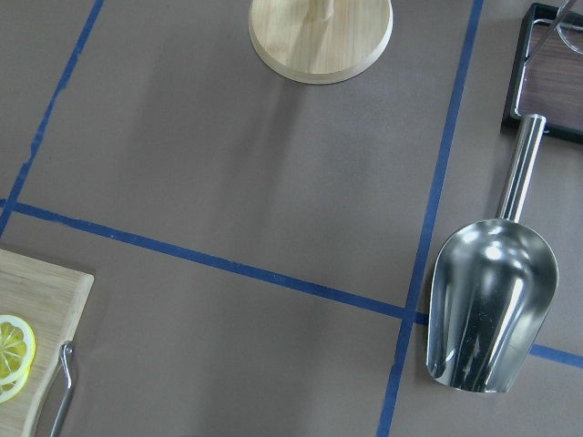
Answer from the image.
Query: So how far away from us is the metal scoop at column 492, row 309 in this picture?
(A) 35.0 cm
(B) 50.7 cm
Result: (A)
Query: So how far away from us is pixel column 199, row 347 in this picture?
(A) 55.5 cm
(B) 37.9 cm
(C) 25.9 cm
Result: (B)
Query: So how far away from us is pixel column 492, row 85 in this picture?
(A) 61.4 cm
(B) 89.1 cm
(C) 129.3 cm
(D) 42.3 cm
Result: (D)
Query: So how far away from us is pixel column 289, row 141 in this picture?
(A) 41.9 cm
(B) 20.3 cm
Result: (A)
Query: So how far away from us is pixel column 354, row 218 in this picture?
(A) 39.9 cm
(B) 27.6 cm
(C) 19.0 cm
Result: (A)
